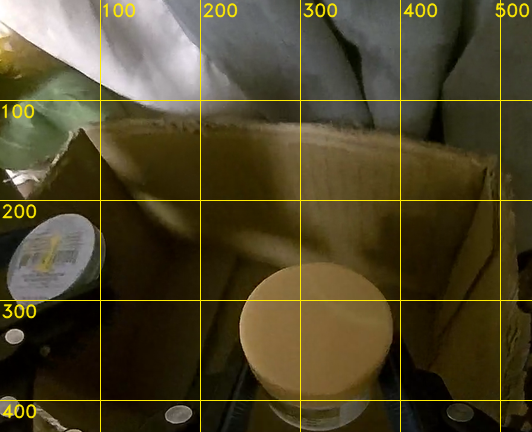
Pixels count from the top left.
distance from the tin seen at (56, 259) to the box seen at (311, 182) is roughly 12.2 cm
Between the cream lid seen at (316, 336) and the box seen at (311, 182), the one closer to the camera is the cream lid.
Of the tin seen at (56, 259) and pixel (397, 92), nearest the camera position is the tin seen at (56, 259).
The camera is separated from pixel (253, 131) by 16.6 cm.
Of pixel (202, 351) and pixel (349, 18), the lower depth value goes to pixel (349, 18).
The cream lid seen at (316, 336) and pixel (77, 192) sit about 18.4 cm from each other.
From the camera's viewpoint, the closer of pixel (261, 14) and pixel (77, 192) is pixel (261, 14).
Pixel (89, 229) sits 14.6 cm from the camera.
